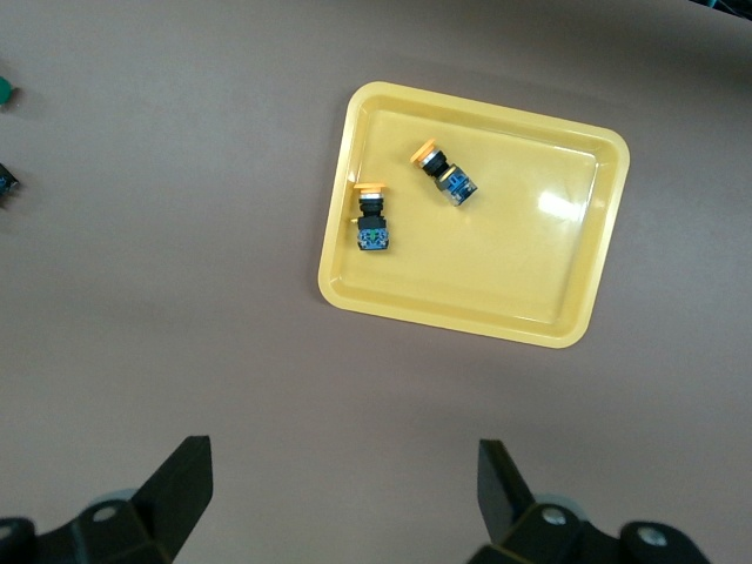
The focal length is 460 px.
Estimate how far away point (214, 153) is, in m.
0.544
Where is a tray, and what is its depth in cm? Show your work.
Location: (564, 270)
Endpoints: (333, 189), (608, 245)
Size in pixels = √((608 - 333)² + (245 - 189)²) = 281 px
True size ≈ 33.2 cm
Depth = focal length × true size / size in pixels = 460 × 33.2 / 281 = 54.3 cm
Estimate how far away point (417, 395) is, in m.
0.588
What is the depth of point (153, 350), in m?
0.577
